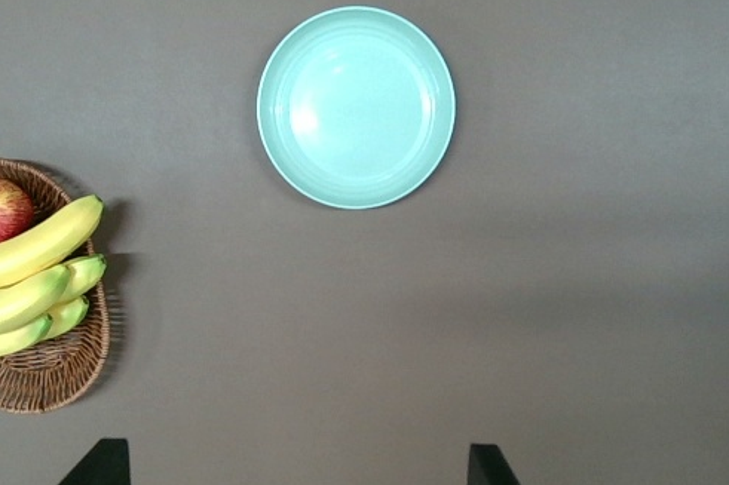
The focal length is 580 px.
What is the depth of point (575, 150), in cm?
60.4
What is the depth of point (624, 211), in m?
0.61
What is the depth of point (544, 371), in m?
0.65
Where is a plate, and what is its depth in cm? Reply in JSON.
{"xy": [355, 89], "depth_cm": 59.2}
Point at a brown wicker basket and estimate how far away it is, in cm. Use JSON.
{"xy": [42, 378], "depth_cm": 64.9}
